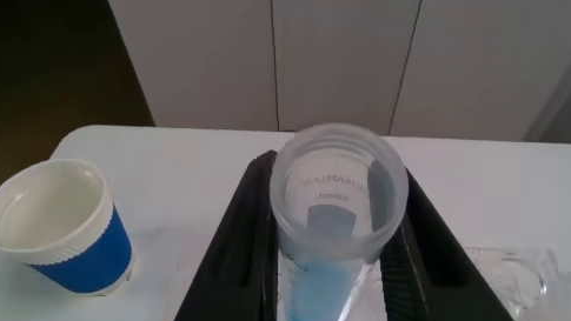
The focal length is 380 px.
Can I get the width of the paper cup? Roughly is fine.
10 cm

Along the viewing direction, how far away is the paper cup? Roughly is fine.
26 cm

